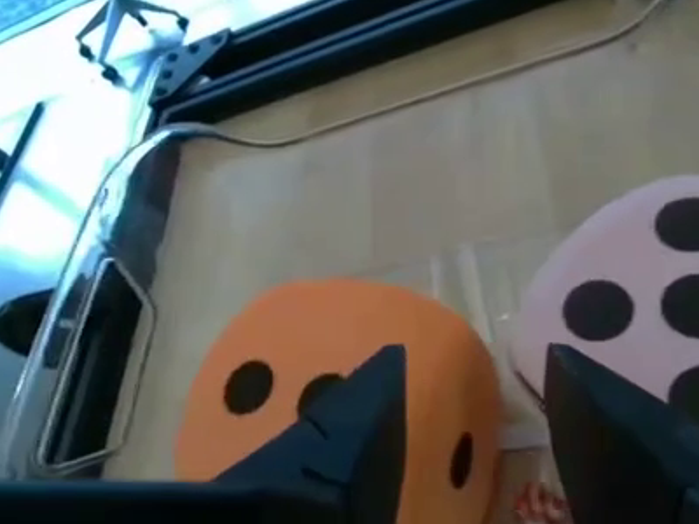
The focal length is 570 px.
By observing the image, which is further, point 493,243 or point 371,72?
point 371,72

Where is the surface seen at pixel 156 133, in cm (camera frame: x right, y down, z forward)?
(-12.6, -8.5, 39.3)

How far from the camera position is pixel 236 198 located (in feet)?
1.128

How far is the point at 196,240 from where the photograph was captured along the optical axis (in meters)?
0.336

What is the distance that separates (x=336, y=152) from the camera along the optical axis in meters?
0.332

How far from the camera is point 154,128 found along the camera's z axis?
404mm

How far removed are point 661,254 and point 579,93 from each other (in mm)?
171

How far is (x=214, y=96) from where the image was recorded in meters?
0.396

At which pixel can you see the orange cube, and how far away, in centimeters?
[317, 339], 15.0 centimeters

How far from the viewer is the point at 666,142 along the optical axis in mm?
237

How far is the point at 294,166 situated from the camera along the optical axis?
339 millimetres

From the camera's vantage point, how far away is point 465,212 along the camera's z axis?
0.872 feet

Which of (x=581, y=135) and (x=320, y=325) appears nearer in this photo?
(x=320, y=325)

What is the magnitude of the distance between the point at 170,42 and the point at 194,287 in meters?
0.260

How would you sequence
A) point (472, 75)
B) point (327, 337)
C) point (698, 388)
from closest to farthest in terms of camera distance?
point (698, 388) → point (327, 337) → point (472, 75)

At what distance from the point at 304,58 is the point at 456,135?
0.433 feet

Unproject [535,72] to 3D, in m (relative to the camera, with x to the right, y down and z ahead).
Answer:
(0.101, -0.103, 0.299)

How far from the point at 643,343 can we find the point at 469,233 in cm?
13.8
